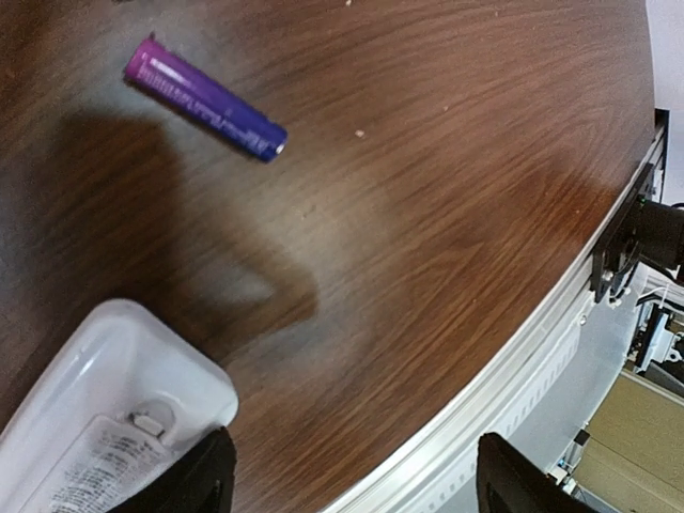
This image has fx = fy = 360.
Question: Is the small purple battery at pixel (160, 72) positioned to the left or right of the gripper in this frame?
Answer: left

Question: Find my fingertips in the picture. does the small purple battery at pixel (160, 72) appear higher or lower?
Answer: higher

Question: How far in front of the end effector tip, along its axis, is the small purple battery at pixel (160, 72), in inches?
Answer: 0.5

